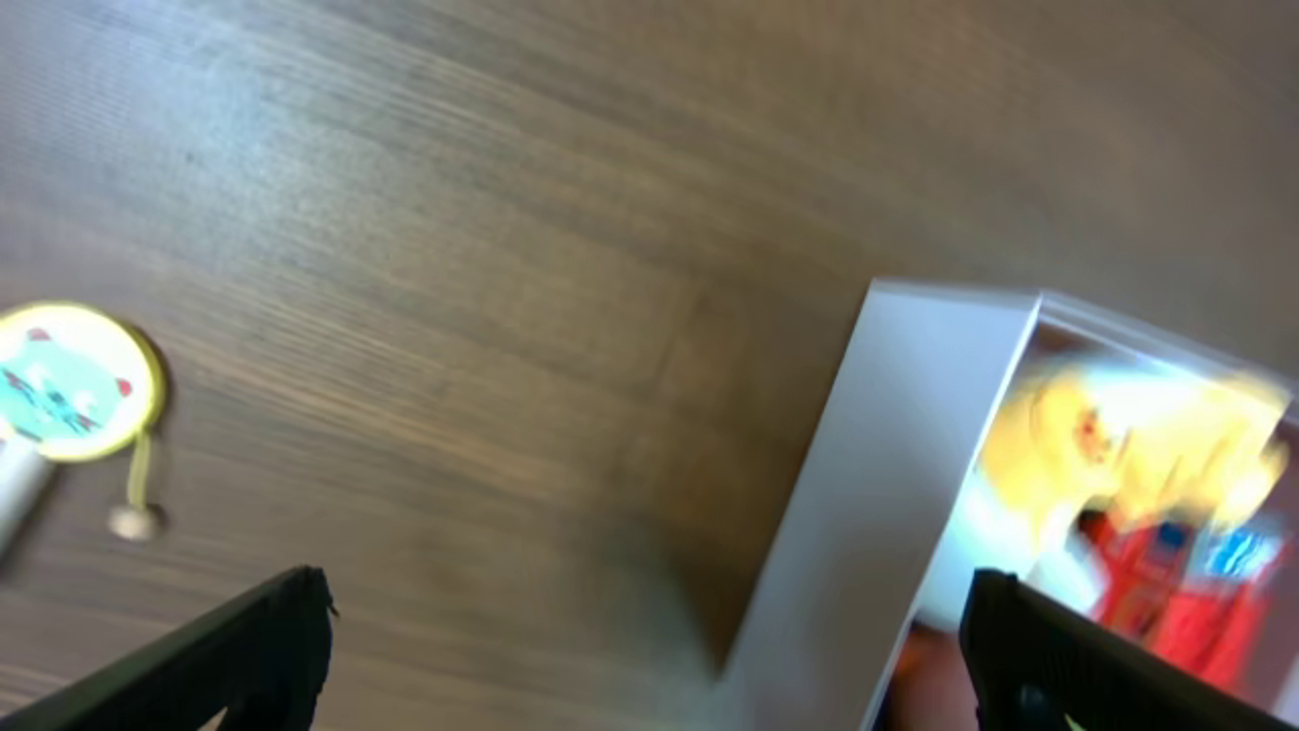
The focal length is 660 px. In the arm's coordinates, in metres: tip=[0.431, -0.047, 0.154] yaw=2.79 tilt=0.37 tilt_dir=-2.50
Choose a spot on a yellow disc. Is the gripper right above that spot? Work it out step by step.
Yellow disc: at (84, 386)
Spot straight below the gripper: (562, 390)
Gap right in the image ≈ -0.157 m
Gap up in the image ≈ 0.007 m
Image right, in the arm's axes = (cos(yaw), sin(yaw)) = (cos(2.79), sin(2.79)) = (-0.939, 0.344)
Image up, in the arm's axes = (-sin(yaw), cos(yaw)) = (-0.344, -0.939)
Move = gap right × image right + gap up × image up = -0.157 × (-0.939, 0.344) + 0.007 × (-0.344, -0.939) = (0.145, -0.061) m
Target = tip + move = (0.431, -0.047) + (0.145, -0.061) = (0.576, -0.108) m
Distance to move = √(0.145² + (-0.061)²) = 0.157 m
Lined up (within 0.02 m)? 0.157 ≥ 0.02, so no
